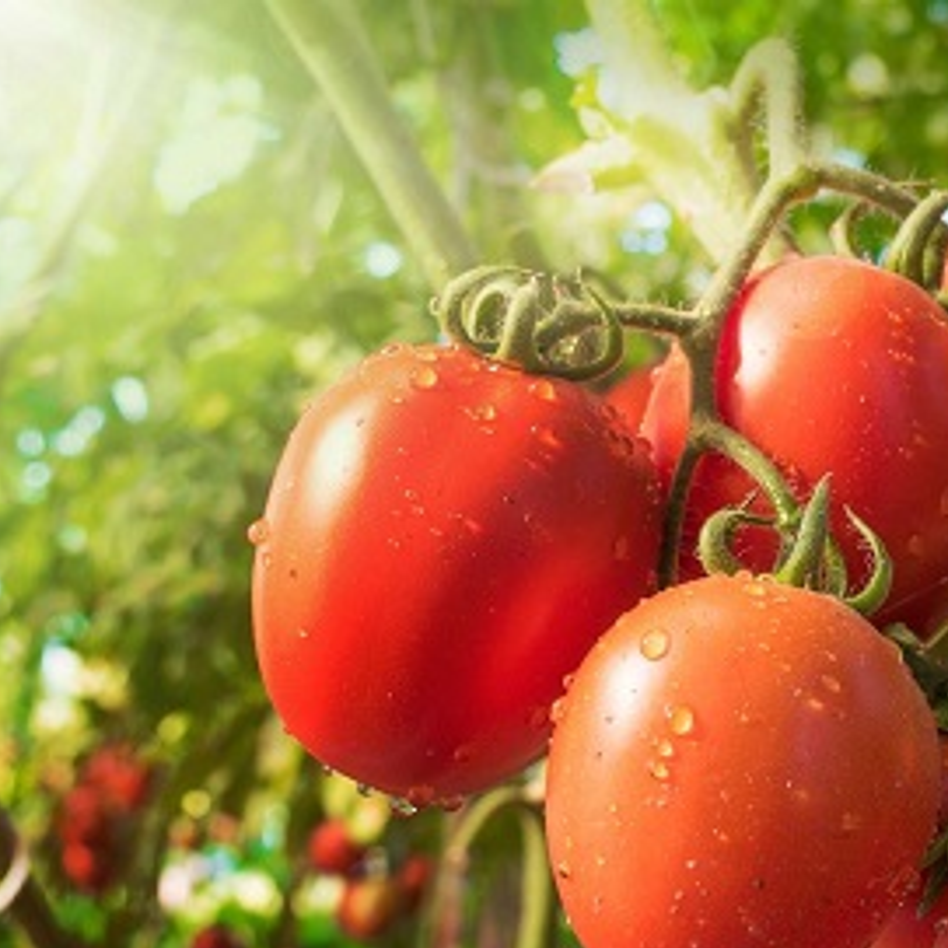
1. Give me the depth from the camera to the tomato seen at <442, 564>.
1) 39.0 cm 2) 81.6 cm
1
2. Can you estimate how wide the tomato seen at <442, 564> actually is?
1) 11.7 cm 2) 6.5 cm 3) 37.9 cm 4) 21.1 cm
2
